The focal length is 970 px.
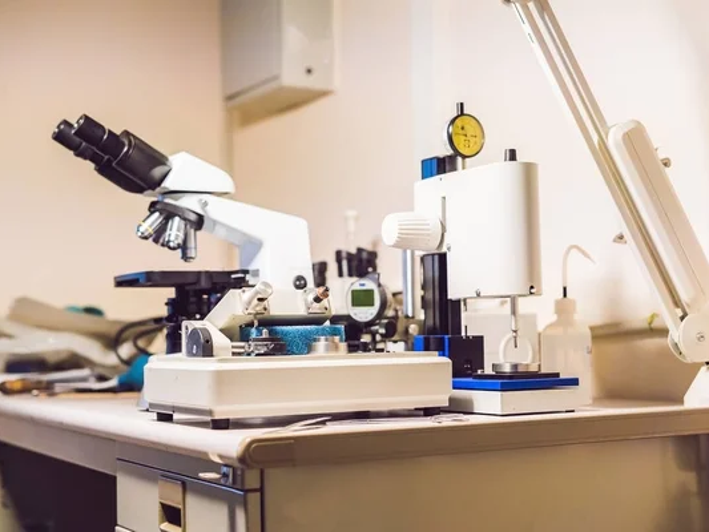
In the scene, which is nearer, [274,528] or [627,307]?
[274,528]

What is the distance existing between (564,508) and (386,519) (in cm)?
27

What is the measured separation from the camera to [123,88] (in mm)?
2696

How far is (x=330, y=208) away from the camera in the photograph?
8.05 ft

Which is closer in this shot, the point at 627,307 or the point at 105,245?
the point at 627,307

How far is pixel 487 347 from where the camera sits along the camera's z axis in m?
1.57

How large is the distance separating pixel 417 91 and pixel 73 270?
3.54 feet

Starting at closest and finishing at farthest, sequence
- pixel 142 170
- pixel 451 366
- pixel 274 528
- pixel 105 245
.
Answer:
pixel 274 528 < pixel 451 366 < pixel 142 170 < pixel 105 245

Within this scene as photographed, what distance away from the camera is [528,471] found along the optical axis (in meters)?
1.17

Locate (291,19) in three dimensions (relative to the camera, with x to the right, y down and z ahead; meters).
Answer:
(-0.16, -0.62, 2.45)

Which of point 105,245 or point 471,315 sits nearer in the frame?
point 471,315

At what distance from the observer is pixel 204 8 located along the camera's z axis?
9.30ft

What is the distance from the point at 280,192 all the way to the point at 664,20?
1309 mm

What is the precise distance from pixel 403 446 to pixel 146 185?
0.68 metres

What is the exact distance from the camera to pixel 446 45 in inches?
80.0

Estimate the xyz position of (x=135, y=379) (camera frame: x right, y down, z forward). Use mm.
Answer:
(-460, 238, 2030)

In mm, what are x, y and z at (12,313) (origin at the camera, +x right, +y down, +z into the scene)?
(-803, 111, 2276)

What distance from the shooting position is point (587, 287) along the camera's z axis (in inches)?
66.8

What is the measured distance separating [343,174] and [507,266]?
1174 mm

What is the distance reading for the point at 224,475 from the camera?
101 cm

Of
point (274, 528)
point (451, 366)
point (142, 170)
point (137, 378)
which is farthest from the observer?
point (137, 378)

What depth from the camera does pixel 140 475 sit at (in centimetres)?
122

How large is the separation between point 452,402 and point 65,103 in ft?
5.70
